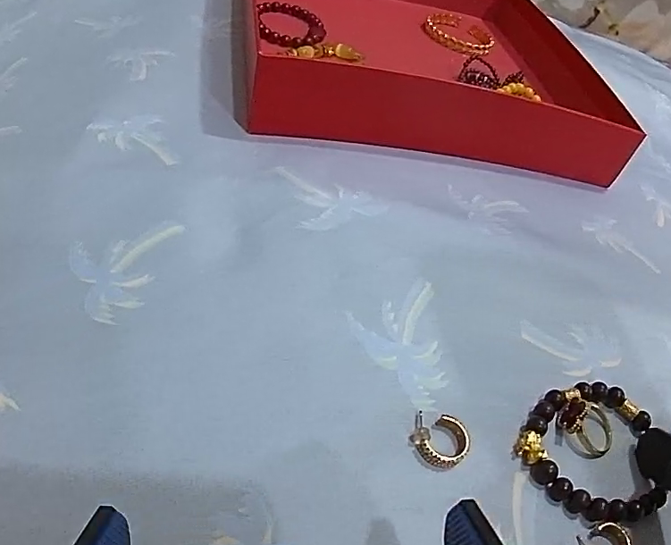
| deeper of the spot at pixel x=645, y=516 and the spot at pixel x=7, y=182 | The spot at pixel x=7, y=182 |
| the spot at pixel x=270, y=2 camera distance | 40.2 cm |
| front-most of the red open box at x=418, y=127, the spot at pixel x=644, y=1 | The red open box at x=418, y=127 |
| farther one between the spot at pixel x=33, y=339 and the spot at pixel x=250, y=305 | The spot at pixel x=250, y=305 |
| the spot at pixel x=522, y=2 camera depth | 43.2 cm |
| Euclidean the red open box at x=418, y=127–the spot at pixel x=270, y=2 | 20.3 cm |
